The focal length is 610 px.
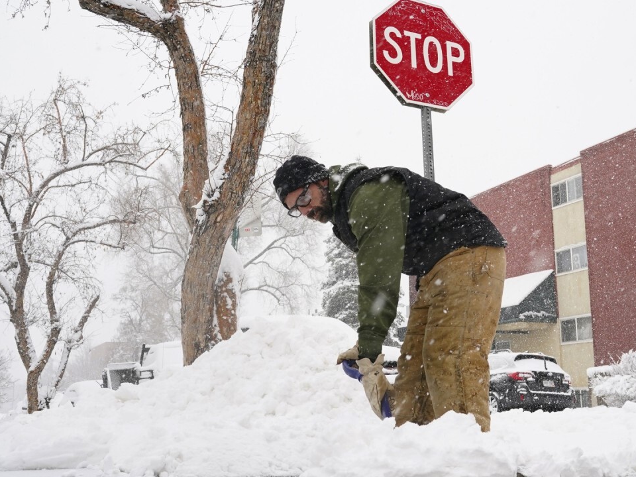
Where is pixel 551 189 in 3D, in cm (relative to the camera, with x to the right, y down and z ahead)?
(887, -188, 2281)

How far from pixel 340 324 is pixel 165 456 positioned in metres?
5.08

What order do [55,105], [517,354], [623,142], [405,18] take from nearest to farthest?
1. [405,18]
2. [517,354]
3. [55,105]
4. [623,142]

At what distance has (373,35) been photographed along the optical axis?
4860mm

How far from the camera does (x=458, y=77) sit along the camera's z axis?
5182 mm

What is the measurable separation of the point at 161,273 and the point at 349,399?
1226 inches

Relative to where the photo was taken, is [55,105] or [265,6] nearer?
[265,6]

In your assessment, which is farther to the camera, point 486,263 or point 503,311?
point 503,311

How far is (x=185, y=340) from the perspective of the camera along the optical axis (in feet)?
27.7

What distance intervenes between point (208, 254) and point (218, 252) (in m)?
0.14

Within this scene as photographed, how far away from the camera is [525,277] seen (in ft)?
75.4

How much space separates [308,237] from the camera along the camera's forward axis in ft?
102

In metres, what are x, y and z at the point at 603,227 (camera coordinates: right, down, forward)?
(9.65, -0.37, 20.16)

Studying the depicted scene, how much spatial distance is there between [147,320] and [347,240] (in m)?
46.4

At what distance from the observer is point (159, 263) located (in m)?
36.2

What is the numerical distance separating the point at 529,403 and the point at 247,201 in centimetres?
607

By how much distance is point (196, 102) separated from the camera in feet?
28.2

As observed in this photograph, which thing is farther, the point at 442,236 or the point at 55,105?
the point at 55,105

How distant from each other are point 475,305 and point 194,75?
6.72 metres

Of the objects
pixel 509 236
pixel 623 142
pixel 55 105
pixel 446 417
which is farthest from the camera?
pixel 509 236

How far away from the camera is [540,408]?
10836 mm

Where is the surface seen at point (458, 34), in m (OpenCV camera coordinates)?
(1.22, -1.78, 5.27)

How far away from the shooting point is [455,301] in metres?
2.84
